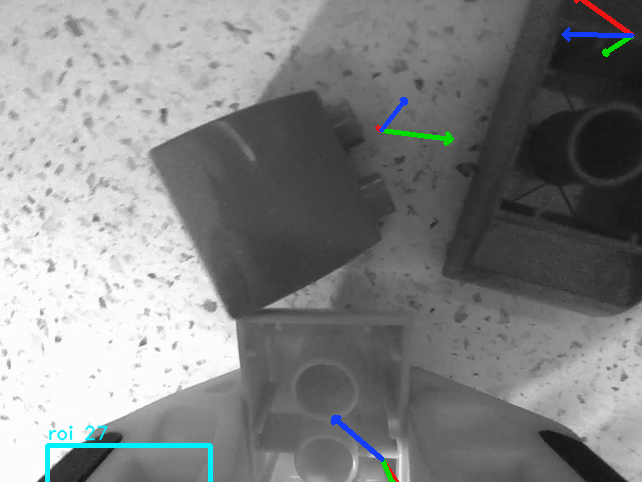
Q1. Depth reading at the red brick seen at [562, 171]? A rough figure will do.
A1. 3 inches

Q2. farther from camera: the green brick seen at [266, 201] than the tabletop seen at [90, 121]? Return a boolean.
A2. false

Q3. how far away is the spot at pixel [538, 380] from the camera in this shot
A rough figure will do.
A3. 4 inches

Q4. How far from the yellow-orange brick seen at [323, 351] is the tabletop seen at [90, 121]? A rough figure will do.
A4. 3 inches

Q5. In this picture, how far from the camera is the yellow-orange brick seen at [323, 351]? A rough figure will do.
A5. 3 inches

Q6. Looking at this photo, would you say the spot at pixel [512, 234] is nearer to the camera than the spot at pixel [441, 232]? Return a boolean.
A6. true

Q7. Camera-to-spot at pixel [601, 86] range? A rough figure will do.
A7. 3 inches

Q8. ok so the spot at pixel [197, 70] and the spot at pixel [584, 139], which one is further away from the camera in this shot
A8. the spot at pixel [197, 70]

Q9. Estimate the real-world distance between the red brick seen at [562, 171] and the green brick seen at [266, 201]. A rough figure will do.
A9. 2 inches

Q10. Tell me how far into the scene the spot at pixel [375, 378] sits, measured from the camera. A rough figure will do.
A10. 3 inches

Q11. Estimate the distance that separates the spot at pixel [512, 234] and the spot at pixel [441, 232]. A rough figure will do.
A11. 1 inch

